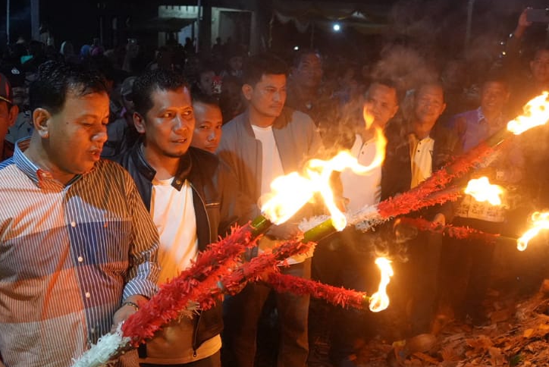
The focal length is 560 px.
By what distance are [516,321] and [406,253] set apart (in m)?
1.27

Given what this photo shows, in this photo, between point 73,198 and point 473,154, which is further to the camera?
point 473,154

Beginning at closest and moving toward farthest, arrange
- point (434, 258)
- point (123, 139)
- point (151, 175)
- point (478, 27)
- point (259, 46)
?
point (151, 175) → point (123, 139) → point (434, 258) → point (478, 27) → point (259, 46)

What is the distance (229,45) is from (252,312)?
1558 cm

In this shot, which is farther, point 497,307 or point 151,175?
point 497,307

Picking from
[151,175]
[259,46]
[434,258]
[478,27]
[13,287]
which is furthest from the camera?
[259,46]

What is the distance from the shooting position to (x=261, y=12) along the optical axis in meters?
34.1

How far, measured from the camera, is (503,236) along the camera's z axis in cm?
554

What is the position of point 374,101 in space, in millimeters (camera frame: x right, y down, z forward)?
(919, -745, 5229)

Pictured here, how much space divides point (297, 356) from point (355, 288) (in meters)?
0.94

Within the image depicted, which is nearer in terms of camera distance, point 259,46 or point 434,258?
point 434,258

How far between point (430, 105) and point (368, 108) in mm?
669

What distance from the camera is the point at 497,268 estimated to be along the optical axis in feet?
23.2

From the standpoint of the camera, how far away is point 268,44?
32656 mm

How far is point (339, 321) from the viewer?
5.76 metres

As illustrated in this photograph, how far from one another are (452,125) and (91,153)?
446 centimetres

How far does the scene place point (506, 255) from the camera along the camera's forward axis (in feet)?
23.1

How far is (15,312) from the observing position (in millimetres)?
2549

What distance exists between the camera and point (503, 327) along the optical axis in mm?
5717

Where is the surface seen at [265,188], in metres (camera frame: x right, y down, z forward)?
(-0.08, 0.05, 4.92)

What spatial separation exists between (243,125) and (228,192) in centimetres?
110

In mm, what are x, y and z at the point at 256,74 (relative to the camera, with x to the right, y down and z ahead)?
(-153, -915, 4788)

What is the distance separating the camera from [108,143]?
4.75 meters
